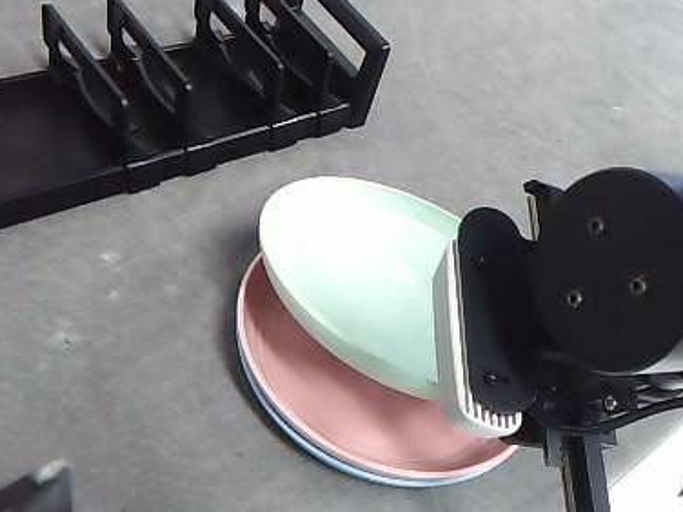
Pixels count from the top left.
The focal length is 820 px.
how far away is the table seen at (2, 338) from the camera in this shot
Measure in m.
0.480 m.
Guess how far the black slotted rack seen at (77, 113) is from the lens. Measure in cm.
That's 60.1 cm.
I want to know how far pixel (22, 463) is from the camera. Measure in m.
Somewhere near 0.436 m.
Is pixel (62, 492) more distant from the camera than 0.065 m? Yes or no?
yes
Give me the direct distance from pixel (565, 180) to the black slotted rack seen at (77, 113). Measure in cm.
About 40.2 cm apart.
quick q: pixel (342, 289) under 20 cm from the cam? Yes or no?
no
